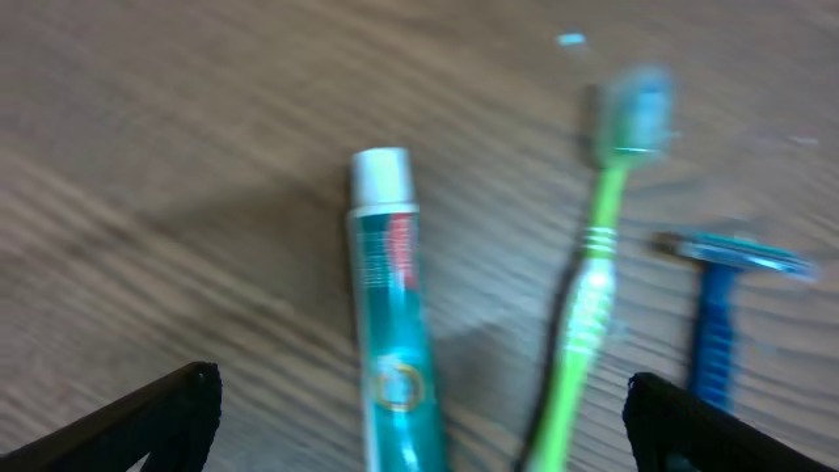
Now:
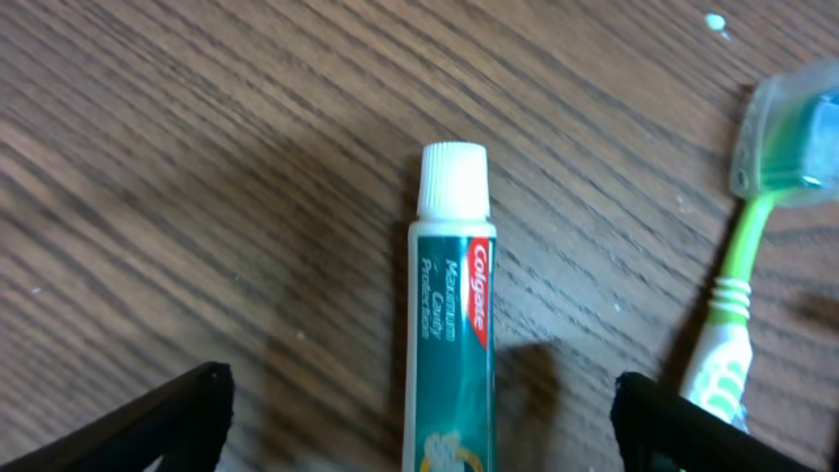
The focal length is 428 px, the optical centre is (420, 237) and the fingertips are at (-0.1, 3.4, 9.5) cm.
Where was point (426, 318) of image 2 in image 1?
[368, 274]
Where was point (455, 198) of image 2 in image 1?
[381, 187]
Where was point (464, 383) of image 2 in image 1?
[401, 315]
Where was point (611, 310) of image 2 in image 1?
[514, 260]
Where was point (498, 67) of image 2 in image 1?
[411, 90]
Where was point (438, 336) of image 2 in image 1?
[377, 285]
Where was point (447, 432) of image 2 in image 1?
[390, 352]
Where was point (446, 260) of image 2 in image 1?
[377, 231]
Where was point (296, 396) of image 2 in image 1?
[284, 347]
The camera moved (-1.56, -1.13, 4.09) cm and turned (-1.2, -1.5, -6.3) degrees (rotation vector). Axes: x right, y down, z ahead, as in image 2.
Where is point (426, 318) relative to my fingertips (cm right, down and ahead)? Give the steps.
Same point in image 1: (368, 274)
Lens distortion: small
Corrected for the turn = (368, 274) rotated by (1.2, 1.5, 6.3) degrees = (376, 260)
Shift in y = 260 - 318 = -58 px
Pixels from centre = 260 - 237 = 23 px
Depth = (focal length × move down - pixels from centre × move ahead) / shift = (428 × (-1.13) - 23 × 4.09) / (-58) = (-483.64 - 94.07) / (-58) = -577.71 / (-58) = 10.0 cm
Right of the camera = (x - centre x) × depth / focal length = (426 - 420) × 10.0 / 428 = 0.1 cm
Down from the camera = (y - centre y) × depth / focal length = (318 - 237) × 10.0 / 428 = 1.9 cm
From the fingertips = (right, down, depth) - fingertips = (0.1, 1.9, 10.0) - (-0.1, 3.4, 9.5) = (0.2, -1.5, 0.5) cm
If I closed now, would that point be between the fingertips? maybe
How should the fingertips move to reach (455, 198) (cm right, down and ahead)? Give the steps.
Same point in image 1: (381, 187)
Lens distortion: small
Corrected for the turn = (381, 187) rotated by (1.2, 1.5, 6.3) degrees = (398, 175)
Shift in x = 398 - 455 = -57 px
Pixels from centre = 398 - 420 = -22 px
Depth = (focal length × move right - pixels from centre × move ahead) / shift = (428 × (-1.56) - (-22) × 4.09) / (-57) = (-667.68 - (-89.98)) / (-57) = -577.7 / (-57) = 10.1 cm
Right of the camera = (x - centre x) × depth / focal length = (455 - 420) × 10.1 / 428 = 0.8 cm
Down from the camera = (y - centre y) × depth / focal length = (198 - 237) × 10.1 / 428 = -0.9 cm
From the fingertips = (right, down, depth) - fingertips = (0.8, -0.9, 10.1) - (-0.1, 3.4, 9.5) = (0.9, -4.3, 0.6) cm
If I closed now, would that point be between the fingertips? no
